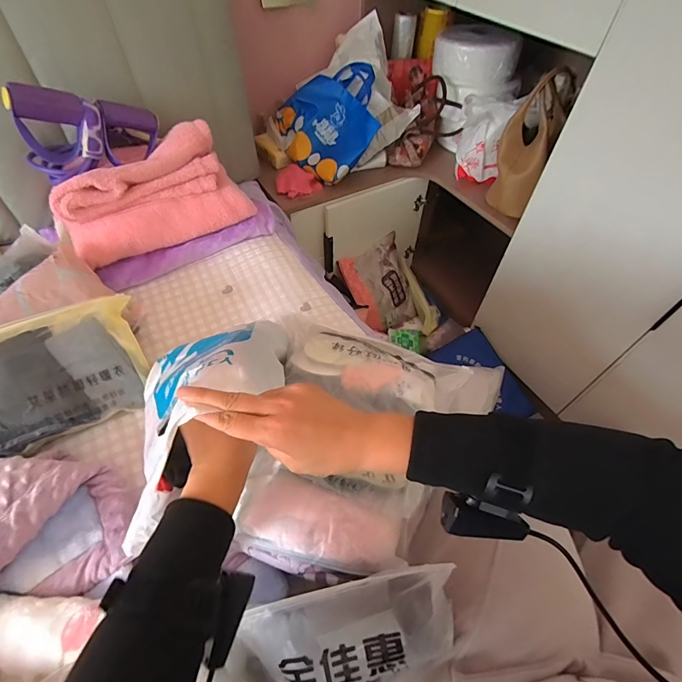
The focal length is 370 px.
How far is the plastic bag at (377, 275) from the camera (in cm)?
135.3
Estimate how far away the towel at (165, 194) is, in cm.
75.5
